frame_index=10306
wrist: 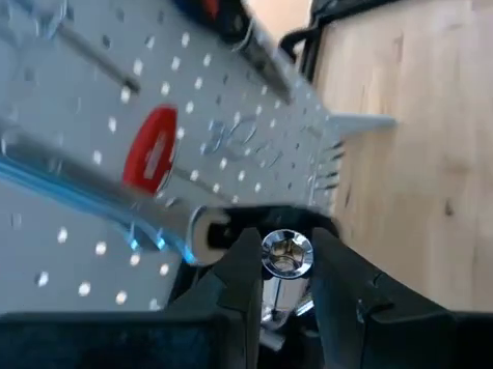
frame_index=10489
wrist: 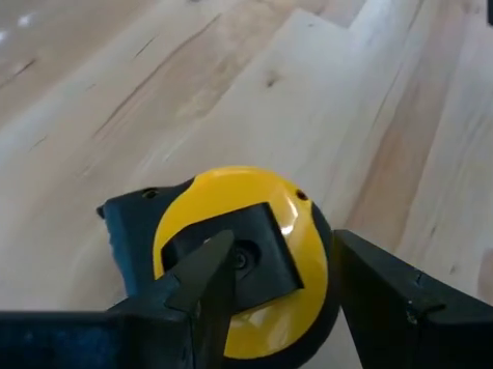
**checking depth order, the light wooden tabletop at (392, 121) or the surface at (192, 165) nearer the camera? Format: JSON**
{"result": "surface at (192, 165)"}

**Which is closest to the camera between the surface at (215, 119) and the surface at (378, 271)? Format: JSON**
{"result": "surface at (378, 271)"}

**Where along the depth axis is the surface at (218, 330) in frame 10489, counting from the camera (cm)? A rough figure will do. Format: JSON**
{"result_cm": 8}

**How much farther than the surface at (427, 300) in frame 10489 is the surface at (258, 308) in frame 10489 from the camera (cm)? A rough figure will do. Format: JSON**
{"result_cm": 4}

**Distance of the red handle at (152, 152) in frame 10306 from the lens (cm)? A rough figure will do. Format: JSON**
{"result_cm": 21}

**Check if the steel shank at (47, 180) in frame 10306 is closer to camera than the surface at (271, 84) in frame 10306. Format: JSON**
{"result": true}

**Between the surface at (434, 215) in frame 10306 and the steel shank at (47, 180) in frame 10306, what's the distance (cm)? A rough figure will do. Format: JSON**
{"result_cm": 37}

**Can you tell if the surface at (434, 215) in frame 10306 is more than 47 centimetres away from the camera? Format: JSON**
{"result": false}

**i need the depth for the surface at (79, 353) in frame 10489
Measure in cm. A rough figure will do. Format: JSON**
{"result_cm": 4}

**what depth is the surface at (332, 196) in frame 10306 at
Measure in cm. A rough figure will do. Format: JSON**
{"result_cm": 45}

